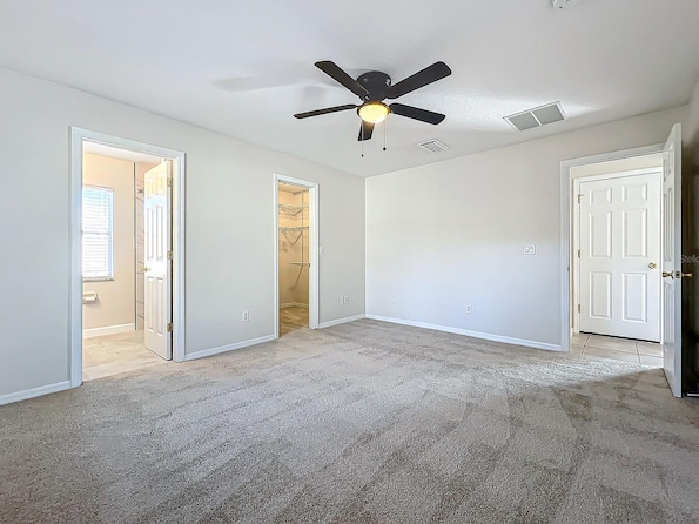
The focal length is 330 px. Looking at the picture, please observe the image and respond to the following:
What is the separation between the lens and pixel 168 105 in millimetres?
3021

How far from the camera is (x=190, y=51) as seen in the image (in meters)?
2.20

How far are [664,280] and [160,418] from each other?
4177 mm

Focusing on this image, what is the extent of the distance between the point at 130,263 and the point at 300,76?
4171mm

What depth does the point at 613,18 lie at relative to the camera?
191 centimetres

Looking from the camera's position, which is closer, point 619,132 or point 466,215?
point 619,132

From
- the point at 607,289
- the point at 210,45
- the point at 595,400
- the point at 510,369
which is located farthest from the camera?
the point at 607,289

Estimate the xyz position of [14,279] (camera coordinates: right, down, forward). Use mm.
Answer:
(-2591, 131, 2508)

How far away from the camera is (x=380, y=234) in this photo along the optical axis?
222 inches

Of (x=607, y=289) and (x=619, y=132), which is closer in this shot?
(x=619, y=132)

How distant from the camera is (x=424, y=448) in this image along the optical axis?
1899 millimetres

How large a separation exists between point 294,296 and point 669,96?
6.54 meters

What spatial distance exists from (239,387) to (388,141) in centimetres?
315

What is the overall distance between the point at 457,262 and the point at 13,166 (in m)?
4.75

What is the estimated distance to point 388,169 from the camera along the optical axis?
5.27 metres

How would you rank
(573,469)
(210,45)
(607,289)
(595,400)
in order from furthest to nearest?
1. (607,289)
2. (595,400)
3. (210,45)
4. (573,469)

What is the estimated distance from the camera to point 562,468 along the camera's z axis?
172cm

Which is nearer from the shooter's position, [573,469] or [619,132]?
[573,469]

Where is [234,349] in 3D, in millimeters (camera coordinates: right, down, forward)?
(-1375, 1042, 3891)

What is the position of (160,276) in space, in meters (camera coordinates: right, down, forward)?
(-2.13, 0.16, 3.66)

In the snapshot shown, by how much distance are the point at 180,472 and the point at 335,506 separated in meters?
0.84

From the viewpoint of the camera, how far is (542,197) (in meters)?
3.93

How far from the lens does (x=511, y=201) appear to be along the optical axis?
4183 mm
